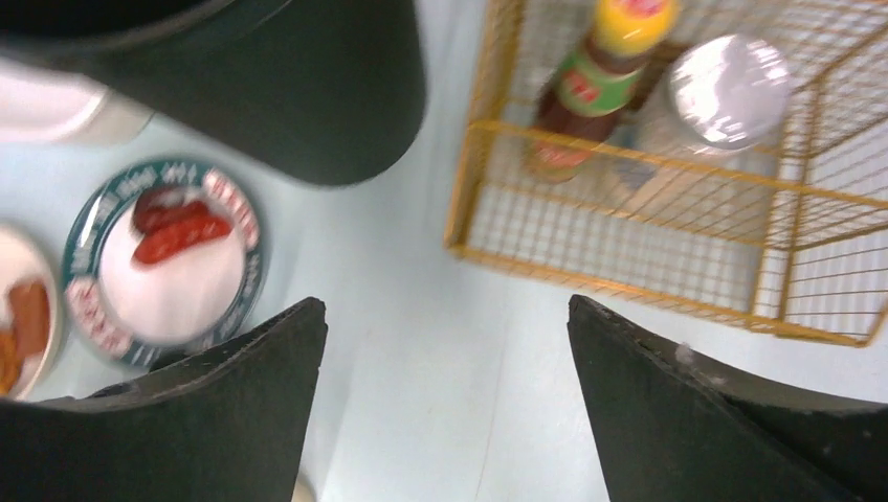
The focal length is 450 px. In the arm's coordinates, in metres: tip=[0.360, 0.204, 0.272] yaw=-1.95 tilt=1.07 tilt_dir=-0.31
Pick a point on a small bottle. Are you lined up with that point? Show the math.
Small bottle: at (590, 88)
Where the gripper would land, going straight down: (482, 322)
Error right in the picture ≈ 0.064 m
Error up in the picture ≈ 0.114 m
Picture right, in the arm's axes = (cos(yaw), sin(yaw)) = (cos(-1.95), sin(-1.95)) = (-0.370, -0.929)
Picture up, in the arm's axes = (-sin(yaw), cos(yaw)) = (0.929, -0.370)
Move = error right × picture right + error up × picture up = 0.064 × (-0.370, -0.929) + 0.114 × (0.929, -0.370) = (0.082, -0.102) m
Goal = tip + move = (0.360, 0.204) + (0.082, -0.102) = (0.442, 0.102) m
Length of the move = √(0.082² + (-0.102)²) = 0.131 m
Lined up (within 0.02 m)? 0.131 ≥ 0.02, so no
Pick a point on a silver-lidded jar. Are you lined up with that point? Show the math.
Silver-lidded jar: at (713, 109)
Where the gripper would land, going straight down: (482, 322)
Error right in the picture ≈ 0.122 m
Error up in the picture ≈ 0.098 m
Picture right, in the arm's axes = (cos(yaw), sin(yaw)) = (cos(-1.95), sin(-1.95)) = (-0.370, -0.929)
Picture up, in the arm's axes = (-sin(yaw), cos(yaw)) = (0.929, -0.370)
Move = error right × picture right + error up × picture up = 0.122 × (-0.370, -0.929) + 0.098 × (0.929, -0.370) = (0.046, -0.150) m
Goal = tip + move = (0.360, 0.204) + (0.046, -0.150) = (0.406, 0.054) m
Length of the move = √(0.046² + (-0.150)²) = 0.157 m
Lined up (within 0.02 m)? 0.157 ≥ 0.02, so no
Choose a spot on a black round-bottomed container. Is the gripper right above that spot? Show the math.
Black round-bottomed container: at (288, 75)
Where the gripper would land, going straight down: (482, 322)
Error right in the picture ≈ -0.082 m
Error up in the picture ≈ 0.113 m
Picture right, in the arm's axes = (cos(yaw), sin(yaw)) = (cos(-1.95), sin(-1.95)) = (-0.370, -0.929)
Picture up, in the arm's axes = (-sin(yaw), cos(yaw)) = (0.929, -0.370)
Move = error right × picture right + error up × picture up = -0.082 × (-0.370, -0.929) + 0.113 × (0.929, -0.370) = (0.135, 0.034) m
Goal = tip + move = (0.360, 0.204) + (0.135, 0.034) = (0.495, 0.238) m
Length of the move = √(0.135² + 0.034²) = 0.139 m
Lined up (within 0.02 m)? 0.139 ≥ 0.02, so no
